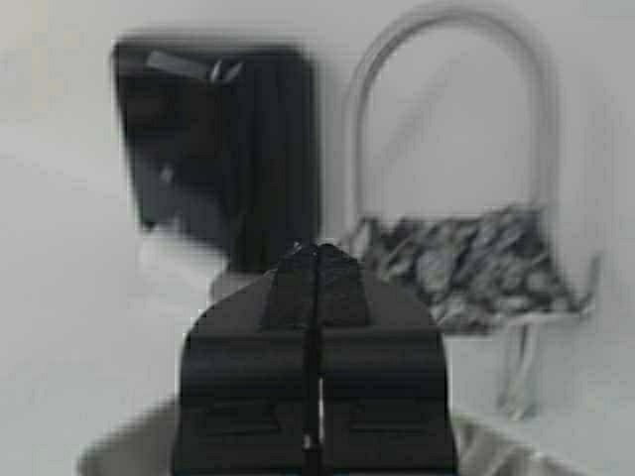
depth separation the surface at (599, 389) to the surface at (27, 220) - 59.6 cm.
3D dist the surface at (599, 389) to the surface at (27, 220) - 112.7 cm.
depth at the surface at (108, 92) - 120.5 cm.
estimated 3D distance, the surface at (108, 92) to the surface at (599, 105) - 92.0 cm.
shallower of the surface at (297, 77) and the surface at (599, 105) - The surface at (599, 105).
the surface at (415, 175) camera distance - 80.0 cm.
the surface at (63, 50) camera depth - 128.1 cm.
